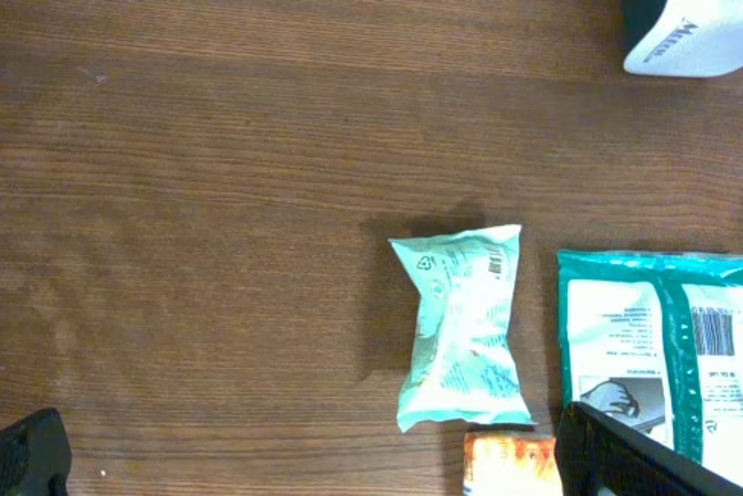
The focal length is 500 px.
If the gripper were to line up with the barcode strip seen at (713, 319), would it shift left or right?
right
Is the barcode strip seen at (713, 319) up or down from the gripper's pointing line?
down
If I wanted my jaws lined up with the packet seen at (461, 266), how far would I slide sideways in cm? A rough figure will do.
right 9
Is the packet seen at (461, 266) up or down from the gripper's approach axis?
down
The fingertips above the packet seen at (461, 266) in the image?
no
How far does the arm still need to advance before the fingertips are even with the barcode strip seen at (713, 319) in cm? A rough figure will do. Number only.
20
